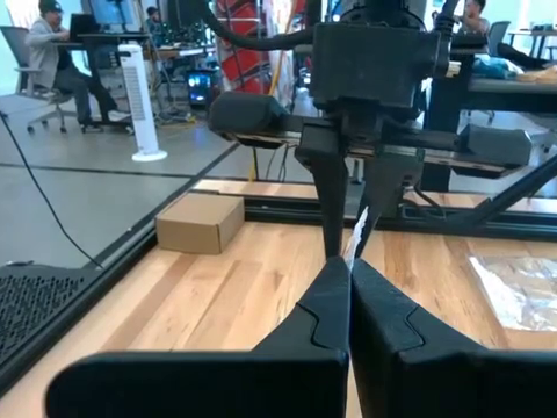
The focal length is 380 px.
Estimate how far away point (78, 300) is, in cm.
45.0
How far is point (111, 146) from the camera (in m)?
3.598
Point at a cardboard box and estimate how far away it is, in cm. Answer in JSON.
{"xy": [200, 221], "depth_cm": 56.3}
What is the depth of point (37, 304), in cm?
68.6
